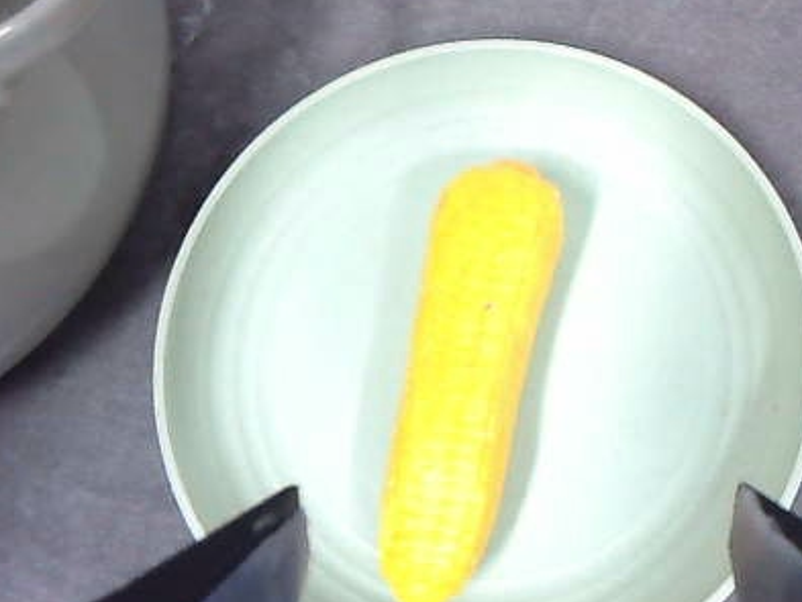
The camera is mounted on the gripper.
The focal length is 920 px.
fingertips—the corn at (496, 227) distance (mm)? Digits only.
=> 145
